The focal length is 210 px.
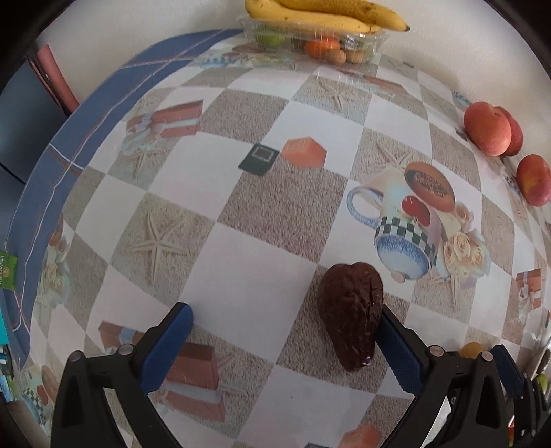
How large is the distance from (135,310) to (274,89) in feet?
0.71

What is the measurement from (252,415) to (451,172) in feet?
0.79

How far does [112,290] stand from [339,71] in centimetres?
30.7

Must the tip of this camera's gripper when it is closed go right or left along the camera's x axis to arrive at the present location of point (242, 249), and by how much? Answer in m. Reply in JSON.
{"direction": "left", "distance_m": 0.021}

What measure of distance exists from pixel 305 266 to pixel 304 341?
0.140 feet

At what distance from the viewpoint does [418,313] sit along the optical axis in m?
0.11

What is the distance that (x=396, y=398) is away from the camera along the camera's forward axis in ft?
0.30

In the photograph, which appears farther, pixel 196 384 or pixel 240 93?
pixel 240 93

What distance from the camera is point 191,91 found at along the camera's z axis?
168 millimetres

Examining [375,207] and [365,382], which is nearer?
[365,382]

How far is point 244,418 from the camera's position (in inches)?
3.61

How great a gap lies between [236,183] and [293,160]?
0.04m

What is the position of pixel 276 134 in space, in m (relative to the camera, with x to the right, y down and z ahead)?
(-0.002, -0.082, 0.145)

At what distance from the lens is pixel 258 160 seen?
5.45 inches

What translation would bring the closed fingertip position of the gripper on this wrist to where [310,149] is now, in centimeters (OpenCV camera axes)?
(2.3, -10.2, 1.0)

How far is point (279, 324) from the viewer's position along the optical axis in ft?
0.36

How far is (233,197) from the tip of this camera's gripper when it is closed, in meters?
0.07

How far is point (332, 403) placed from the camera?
0.10m

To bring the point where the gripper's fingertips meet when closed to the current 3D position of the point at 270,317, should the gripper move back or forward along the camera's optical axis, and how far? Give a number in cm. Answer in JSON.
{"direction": "back", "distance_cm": 1.9}

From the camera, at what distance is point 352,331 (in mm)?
93

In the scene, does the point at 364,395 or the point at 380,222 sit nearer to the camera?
the point at 364,395

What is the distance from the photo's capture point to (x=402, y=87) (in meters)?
0.18

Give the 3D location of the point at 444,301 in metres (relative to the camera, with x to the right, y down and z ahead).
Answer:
(0.116, 0.041, 0.111)

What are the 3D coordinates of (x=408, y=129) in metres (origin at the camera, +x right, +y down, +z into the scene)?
(0.121, -0.106, 0.150)

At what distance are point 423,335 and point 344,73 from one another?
26.9 cm
